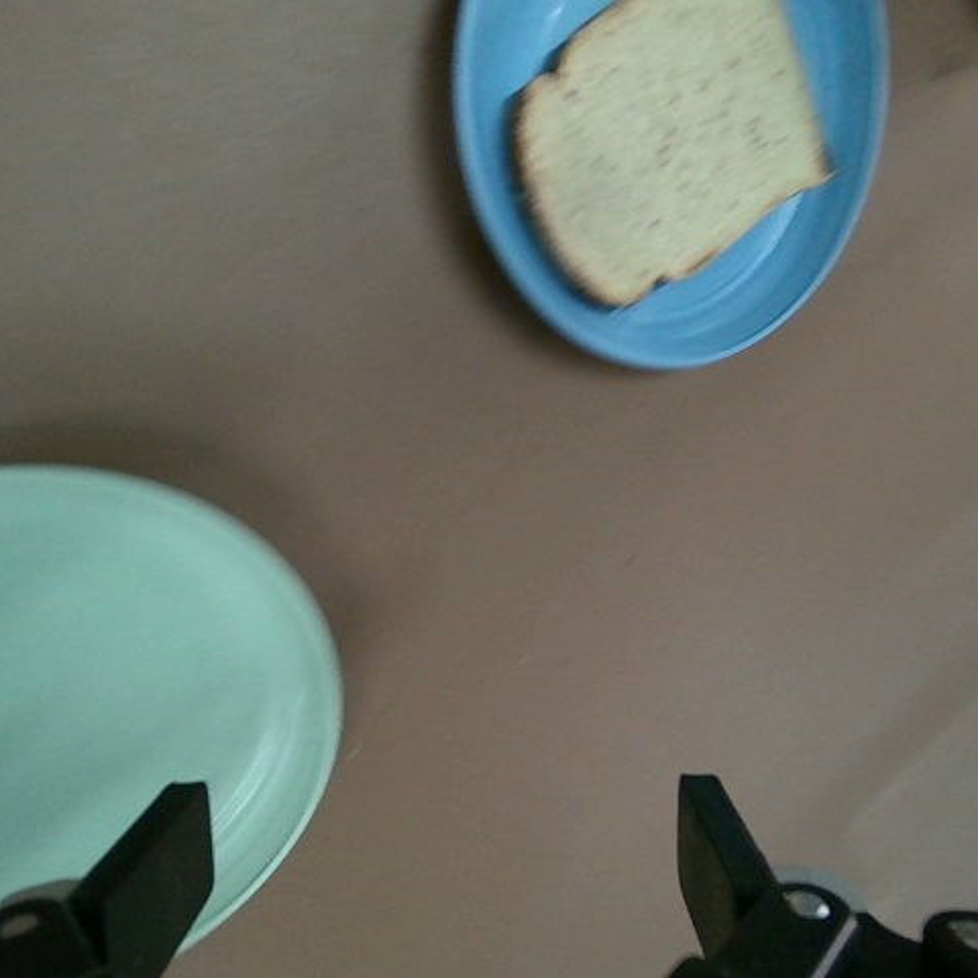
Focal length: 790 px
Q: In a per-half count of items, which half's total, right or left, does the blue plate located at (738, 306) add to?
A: Right.
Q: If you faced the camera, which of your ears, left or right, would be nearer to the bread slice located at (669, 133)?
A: Left.
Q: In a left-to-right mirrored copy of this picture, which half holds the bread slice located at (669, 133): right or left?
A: Left.
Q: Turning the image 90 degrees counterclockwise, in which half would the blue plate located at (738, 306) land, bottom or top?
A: Top.
